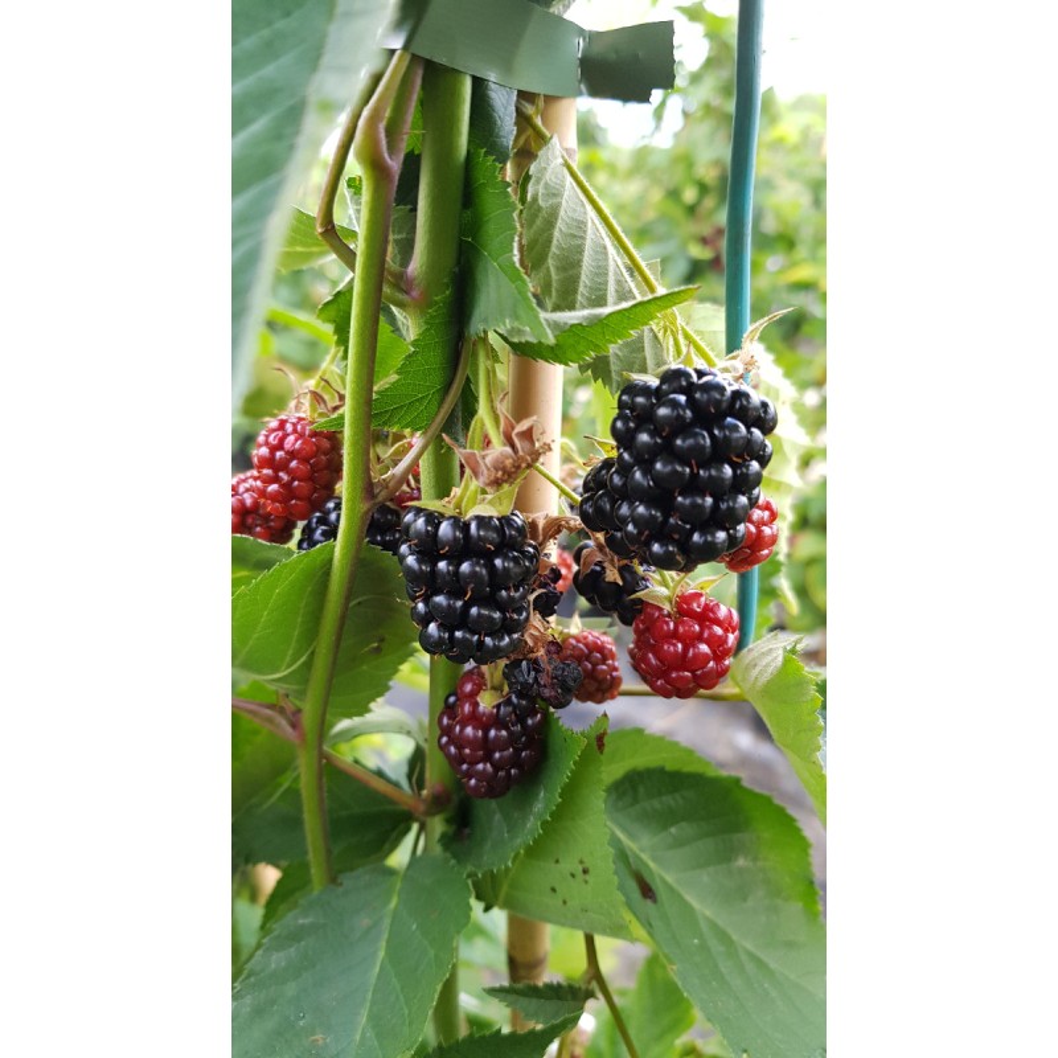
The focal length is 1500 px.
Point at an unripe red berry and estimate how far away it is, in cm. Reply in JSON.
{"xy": [684, 644], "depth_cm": 27.3}
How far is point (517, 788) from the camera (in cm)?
27.5
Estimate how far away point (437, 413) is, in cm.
25.0
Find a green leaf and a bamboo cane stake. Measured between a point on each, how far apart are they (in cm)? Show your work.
Green leaf: pixel (581, 266), depth ~ 26.3 cm
Bamboo cane stake: pixel (540, 500), depth ~ 28.0 cm
Difference across the image ~ 4.1 cm
Depth difference = 28.0 - 26.3 = 1.7 cm
Distance = sqrt(difference across the image**2 + depth difference**2) = sqrt(4.1**2 + 1.7**2) = 4.4 cm
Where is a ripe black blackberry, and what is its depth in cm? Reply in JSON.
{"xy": [681, 470], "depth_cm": 23.3}
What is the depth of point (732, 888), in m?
0.304
